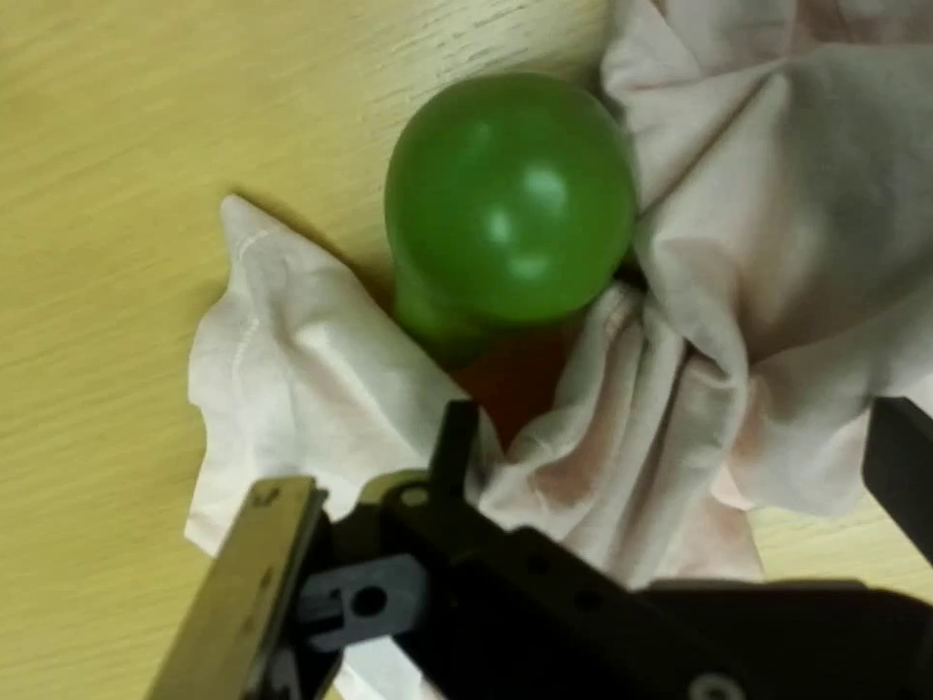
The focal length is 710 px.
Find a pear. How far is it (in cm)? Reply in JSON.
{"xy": [512, 199], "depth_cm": 16.0}
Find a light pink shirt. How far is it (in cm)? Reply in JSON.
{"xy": [784, 243], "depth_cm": 19.1}
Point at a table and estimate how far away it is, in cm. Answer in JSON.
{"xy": [75, 320], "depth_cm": 25.8}
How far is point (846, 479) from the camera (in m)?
0.189
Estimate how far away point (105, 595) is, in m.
0.310
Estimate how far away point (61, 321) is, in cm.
25.9
